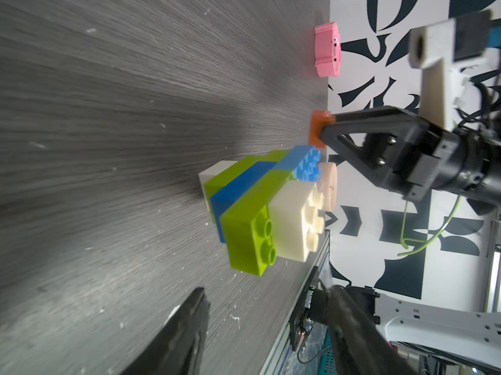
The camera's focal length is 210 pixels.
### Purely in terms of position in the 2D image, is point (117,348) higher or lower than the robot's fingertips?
Lower.

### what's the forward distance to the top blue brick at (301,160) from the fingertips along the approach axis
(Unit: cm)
7.7 cm.

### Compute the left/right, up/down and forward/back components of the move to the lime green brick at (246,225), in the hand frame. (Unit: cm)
Left: 0.7 cm; up: 3.1 cm; forward: 1.0 cm.

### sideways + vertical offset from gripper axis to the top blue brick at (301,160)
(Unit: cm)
Right: 2.6 cm; up: 3.2 cm.

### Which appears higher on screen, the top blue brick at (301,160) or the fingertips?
The top blue brick at (301,160).

